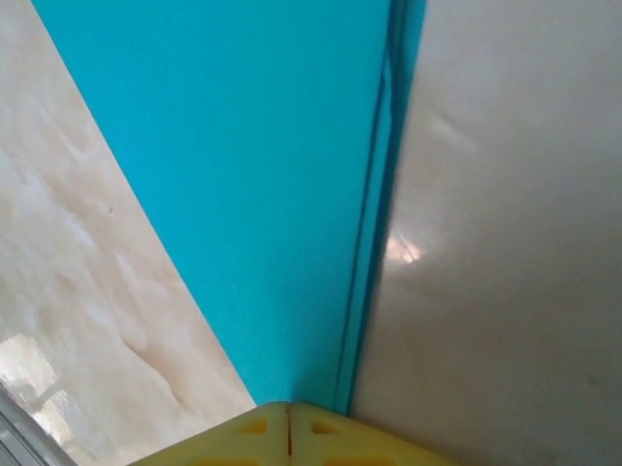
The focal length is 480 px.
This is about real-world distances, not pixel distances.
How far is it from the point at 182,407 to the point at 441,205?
8.8cm

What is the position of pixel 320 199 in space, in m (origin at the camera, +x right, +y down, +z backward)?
(0.001, -0.005, -0.074)

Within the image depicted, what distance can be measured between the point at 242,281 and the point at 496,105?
53 mm

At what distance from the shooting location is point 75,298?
137 millimetres

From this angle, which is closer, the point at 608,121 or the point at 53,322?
the point at 608,121

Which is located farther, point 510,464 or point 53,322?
point 53,322

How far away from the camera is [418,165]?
0.07 m

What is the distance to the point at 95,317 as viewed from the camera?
13.3 centimetres

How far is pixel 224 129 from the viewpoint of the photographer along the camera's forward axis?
81 mm

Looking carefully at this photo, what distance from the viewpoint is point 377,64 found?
6.2 cm

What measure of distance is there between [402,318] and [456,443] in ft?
0.07

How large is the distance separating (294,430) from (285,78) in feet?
0.18

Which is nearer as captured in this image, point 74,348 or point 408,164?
point 408,164

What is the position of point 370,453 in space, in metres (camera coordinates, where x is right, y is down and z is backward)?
(0.009, 0.033, -0.071)

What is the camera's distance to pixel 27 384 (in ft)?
0.61

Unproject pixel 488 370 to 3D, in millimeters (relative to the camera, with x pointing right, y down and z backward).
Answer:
(25, 19, -67)

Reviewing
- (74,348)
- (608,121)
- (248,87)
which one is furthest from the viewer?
(74,348)

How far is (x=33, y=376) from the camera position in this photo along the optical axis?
18.0 centimetres

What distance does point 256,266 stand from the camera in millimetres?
86

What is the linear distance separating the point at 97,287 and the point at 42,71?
0.186 ft

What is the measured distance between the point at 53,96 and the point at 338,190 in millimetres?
83

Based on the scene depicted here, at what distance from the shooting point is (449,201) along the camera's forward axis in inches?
2.51

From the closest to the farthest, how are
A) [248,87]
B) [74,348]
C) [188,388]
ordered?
[248,87], [188,388], [74,348]
